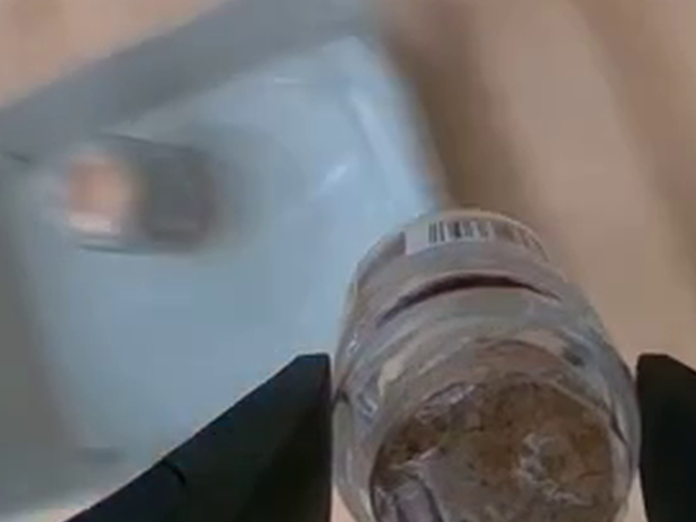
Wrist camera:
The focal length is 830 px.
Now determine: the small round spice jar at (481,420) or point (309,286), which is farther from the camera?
point (309,286)
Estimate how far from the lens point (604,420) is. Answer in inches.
3.4 in
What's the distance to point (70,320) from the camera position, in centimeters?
34.4 cm
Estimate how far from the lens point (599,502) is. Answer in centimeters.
8.8 cm
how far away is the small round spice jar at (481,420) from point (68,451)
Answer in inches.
11.0 in
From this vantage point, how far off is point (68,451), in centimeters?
33.2 cm
